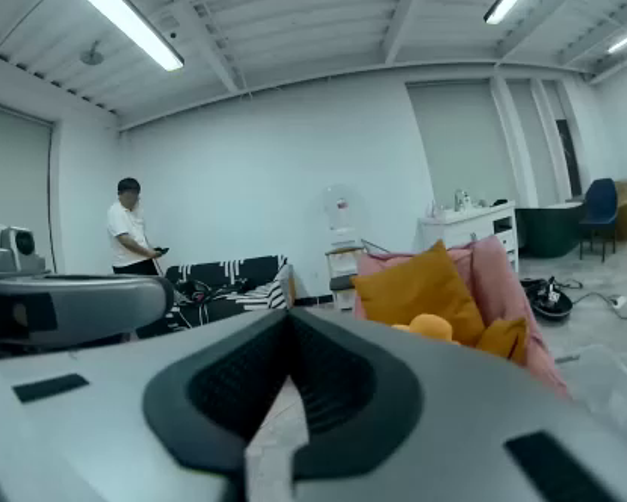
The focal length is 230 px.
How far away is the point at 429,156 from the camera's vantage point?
2571 millimetres

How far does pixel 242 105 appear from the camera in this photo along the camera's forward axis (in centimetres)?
234.3

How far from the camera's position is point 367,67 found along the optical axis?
2140 millimetres

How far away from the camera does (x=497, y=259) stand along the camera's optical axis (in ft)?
2.644

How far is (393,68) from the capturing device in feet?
7.511

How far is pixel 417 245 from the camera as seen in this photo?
8.745ft

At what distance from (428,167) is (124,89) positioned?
12.848ft

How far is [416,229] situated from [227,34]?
2931mm

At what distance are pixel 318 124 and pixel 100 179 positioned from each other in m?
2.894

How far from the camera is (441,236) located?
7.300 feet

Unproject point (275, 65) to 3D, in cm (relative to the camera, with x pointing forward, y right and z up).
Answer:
(207.2, -40.9, 214.6)

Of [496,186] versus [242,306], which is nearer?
[242,306]

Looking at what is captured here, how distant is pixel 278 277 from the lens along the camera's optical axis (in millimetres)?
2152

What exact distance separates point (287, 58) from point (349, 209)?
74.99 inches

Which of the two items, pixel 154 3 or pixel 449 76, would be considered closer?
pixel 154 3

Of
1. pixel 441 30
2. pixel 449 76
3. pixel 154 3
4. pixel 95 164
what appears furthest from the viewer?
pixel 449 76

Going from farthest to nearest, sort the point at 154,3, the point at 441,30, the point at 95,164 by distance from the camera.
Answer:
1. the point at 95,164
2. the point at 441,30
3. the point at 154,3

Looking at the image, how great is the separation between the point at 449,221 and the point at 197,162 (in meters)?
2.953

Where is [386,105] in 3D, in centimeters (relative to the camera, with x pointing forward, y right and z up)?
(237.0, 94.0, 173.0)

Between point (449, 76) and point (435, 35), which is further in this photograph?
point (449, 76)

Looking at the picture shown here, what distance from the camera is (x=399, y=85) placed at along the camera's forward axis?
2329 mm

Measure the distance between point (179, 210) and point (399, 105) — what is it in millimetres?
3109

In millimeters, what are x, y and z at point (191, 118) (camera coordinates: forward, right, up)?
(2359, -1596, 1669)
